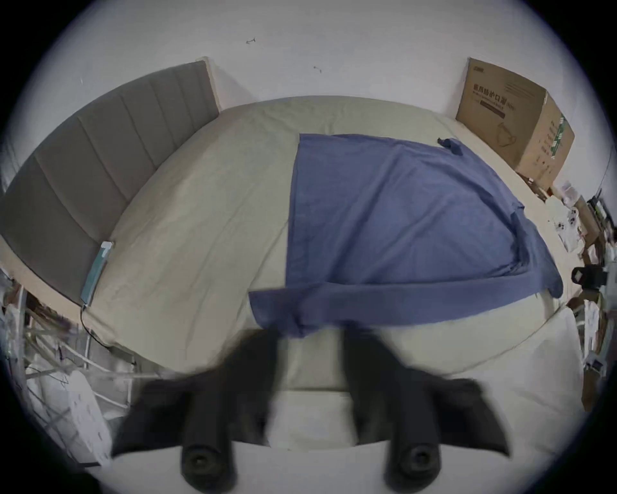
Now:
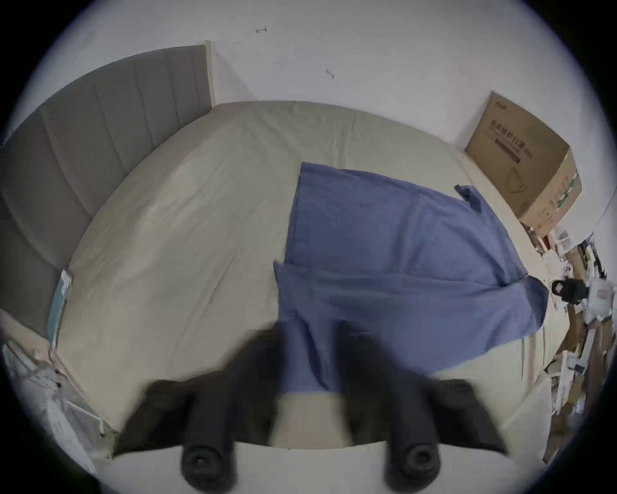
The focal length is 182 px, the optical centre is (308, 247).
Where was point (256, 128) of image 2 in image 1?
[261, 120]
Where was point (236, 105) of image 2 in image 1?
[240, 108]
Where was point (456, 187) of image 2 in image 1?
[438, 140]
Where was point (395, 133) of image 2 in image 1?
[382, 109]
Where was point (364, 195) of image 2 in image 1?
[350, 148]
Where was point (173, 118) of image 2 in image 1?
[188, 124]
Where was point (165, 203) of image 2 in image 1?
[197, 175]
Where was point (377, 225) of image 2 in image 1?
[360, 164]
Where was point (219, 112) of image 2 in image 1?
[226, 114]
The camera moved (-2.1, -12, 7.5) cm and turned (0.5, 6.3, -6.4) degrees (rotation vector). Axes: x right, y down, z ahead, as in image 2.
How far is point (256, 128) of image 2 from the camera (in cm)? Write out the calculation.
Match in image 1: (261, 120)
Lens distortion: too large to triangulate
Depth ≈ 45.0 cm
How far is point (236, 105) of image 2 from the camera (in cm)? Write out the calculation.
Match in image 1: (240, 108)
Lens distortion: too large to triangulate
Depth ≈ 64.6 cm
